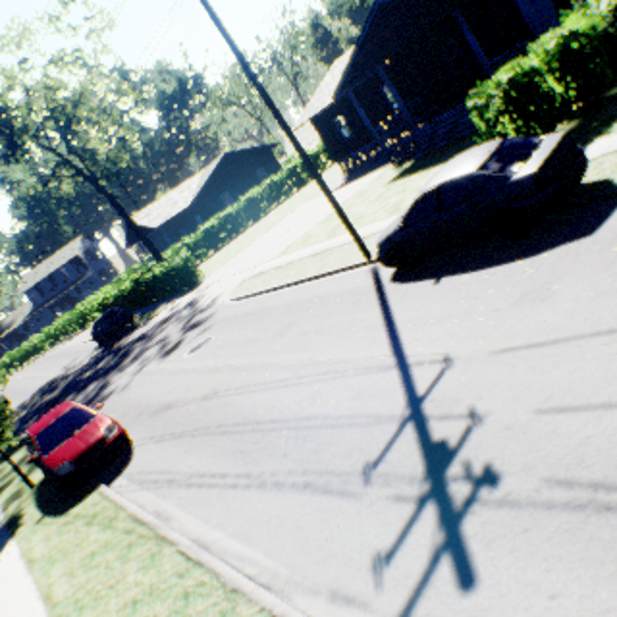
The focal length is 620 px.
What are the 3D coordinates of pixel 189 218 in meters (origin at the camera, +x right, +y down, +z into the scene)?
(-12.42, -9.39, 63.44)

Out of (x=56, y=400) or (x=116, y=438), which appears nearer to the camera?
(x=116, y=438)

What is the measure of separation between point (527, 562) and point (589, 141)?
11865mm

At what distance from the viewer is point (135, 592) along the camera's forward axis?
8435 millimetres

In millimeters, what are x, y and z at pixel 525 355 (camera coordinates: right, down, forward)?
(2778, 598, 8109)

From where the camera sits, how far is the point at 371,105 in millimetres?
37189

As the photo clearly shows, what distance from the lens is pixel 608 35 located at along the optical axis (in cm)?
1860

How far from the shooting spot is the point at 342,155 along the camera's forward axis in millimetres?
41673

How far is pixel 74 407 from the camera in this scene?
15.8 meters

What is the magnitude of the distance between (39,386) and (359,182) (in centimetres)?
2575

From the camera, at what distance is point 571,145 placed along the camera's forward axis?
11736mm

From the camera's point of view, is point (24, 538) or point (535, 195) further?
point (24, 538)

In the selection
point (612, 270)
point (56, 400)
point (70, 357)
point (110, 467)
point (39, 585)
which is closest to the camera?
point (612, 270)

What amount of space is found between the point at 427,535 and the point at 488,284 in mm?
5695

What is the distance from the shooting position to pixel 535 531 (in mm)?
5502

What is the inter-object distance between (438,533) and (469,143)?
67.5 feet

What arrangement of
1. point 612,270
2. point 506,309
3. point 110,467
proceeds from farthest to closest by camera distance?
point 110,467, point 506,309, point 612,270

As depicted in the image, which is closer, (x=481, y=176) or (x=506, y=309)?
(x=506, y=309)

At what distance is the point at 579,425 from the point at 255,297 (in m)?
17.2

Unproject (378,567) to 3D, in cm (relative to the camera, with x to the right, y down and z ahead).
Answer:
(69, 259, 625)

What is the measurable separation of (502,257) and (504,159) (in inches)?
73.5

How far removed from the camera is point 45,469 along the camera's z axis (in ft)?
47.3

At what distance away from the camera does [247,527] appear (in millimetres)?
8462
